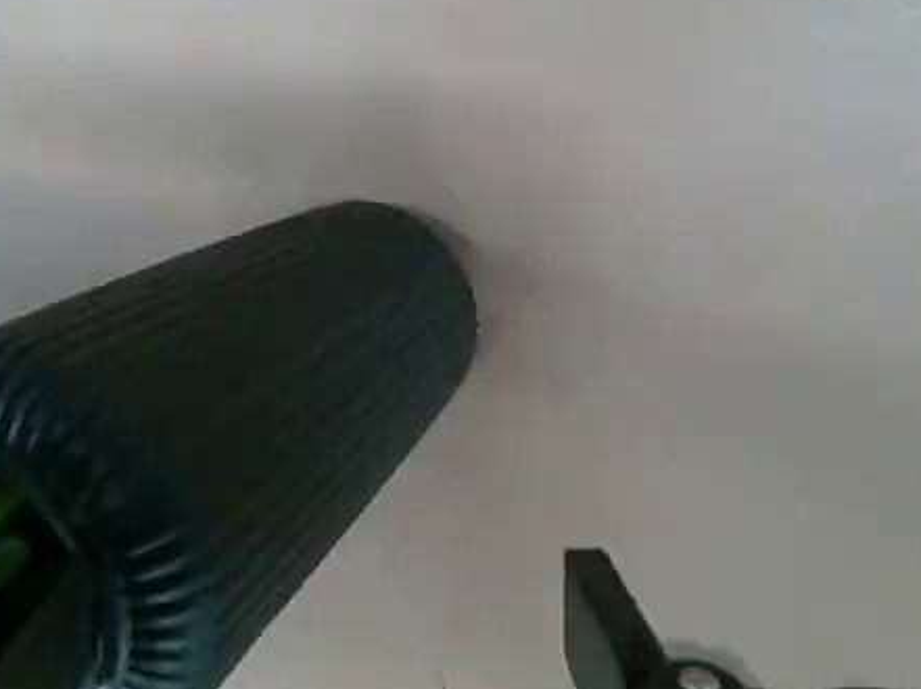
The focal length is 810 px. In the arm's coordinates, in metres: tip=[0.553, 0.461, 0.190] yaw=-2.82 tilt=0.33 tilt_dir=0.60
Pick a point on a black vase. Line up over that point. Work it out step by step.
Black vase: at (201, 414)
Where the gripper would land: (499, 321)
Offset right in the picture ≈ -0.036 m
Offset up in the picture ≈ 0.019 m (measured in the arm's xy plane; from this camera angle, the point appears below the landing spot)
Picture right, in the arm's axes = (cos(yaw), sin(yaw)) = (cos(-2.82), sin(-2.82)) = (-0.949, -0.316)
Picture up, in the arm's axes = (-sin(yaw), cos(yaw)) = (0.316, -0.949)
Move = offset right × picture right + offset up × picture up = -0.036 × (-0.949, -0.316) + 0.019 × (0.316, -0.949) = (0.040, -0.007) m
Target = tip + move = (0.553, 0.461) + (0.040, -0.007) = (0.593, 0.454) m
Length of the move = √(0.040² + (-0.007)²) = 0.041 m
Lined up already (within 0.02 m)? 0.041 ≥ 0.02, so no
